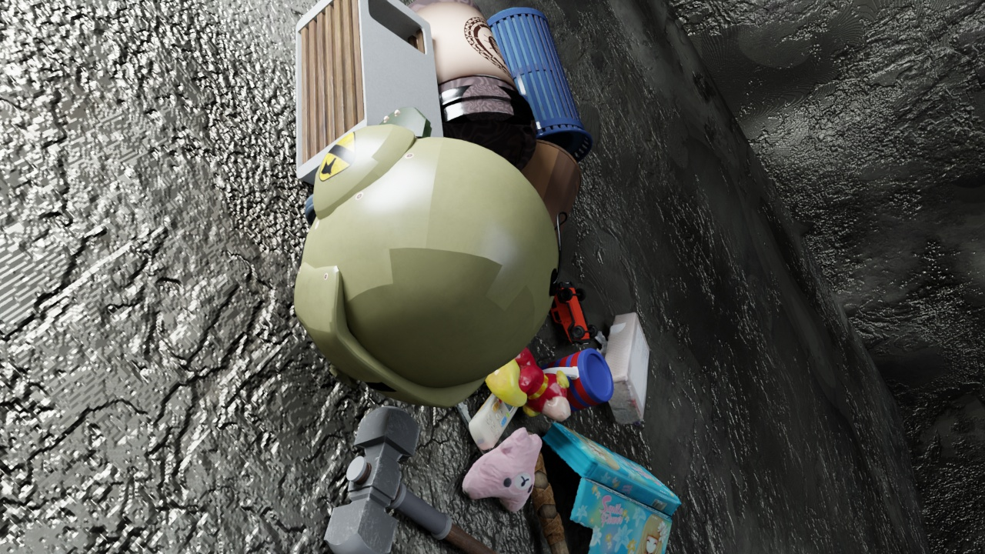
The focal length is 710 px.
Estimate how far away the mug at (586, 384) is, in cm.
95.9
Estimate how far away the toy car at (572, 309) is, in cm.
106.1
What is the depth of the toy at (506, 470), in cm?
79.4
